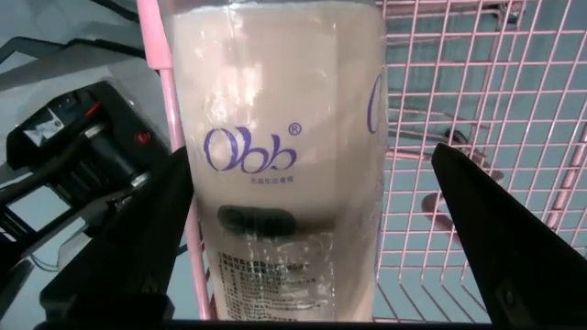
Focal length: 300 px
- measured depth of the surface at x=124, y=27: 70.5 centimetres
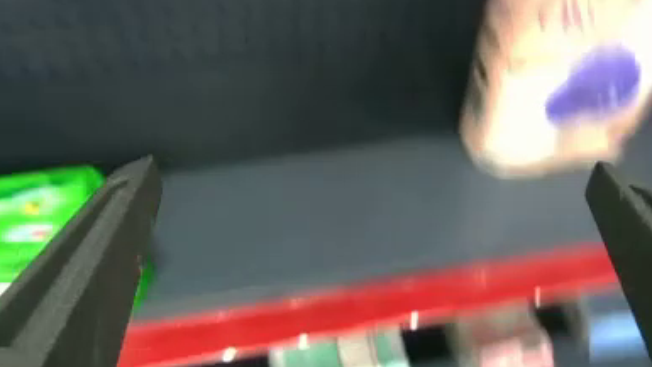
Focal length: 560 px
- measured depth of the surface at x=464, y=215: 44.7 centimetres
